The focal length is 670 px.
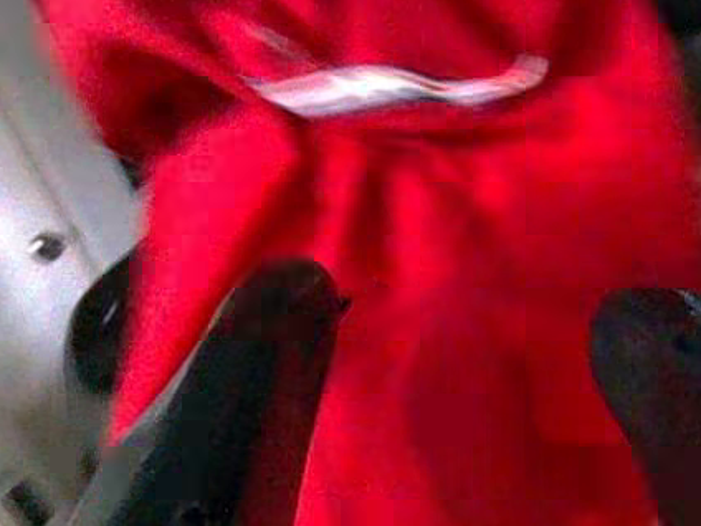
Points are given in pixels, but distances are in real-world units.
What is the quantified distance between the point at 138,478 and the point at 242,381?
0.044ft

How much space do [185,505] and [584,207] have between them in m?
0.14

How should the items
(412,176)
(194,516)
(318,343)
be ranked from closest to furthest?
(194,516) < (318,343) < (412,176)

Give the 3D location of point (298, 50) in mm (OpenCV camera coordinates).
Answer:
(-14, -57, 180)

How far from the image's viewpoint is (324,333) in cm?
10.0

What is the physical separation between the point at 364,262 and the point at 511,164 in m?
0.05

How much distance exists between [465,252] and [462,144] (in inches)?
1.27

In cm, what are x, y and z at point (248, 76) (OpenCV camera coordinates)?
(-2.6, -4.9, 17.9)

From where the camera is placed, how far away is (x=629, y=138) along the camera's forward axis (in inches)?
6.80

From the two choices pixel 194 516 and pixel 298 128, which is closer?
pixel 194 516

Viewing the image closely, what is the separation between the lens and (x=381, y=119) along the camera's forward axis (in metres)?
0.18

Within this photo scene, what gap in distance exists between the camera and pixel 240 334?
7.7 centimetres

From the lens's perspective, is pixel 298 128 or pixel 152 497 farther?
pixel 298 128

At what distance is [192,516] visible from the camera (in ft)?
0.19

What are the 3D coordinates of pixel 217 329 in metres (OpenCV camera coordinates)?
(-0.015, 0.008, 0.079)

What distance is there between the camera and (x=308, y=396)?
0.09 m

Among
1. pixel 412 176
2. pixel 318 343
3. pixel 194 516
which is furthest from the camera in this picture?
pixel 412 176

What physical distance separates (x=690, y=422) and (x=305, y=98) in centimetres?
13.3

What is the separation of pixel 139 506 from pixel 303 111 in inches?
5.35

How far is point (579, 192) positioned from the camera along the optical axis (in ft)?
0.56

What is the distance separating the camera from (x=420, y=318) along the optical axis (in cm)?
15.7

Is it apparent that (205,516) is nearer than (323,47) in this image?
Yes

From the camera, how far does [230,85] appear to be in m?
0.18
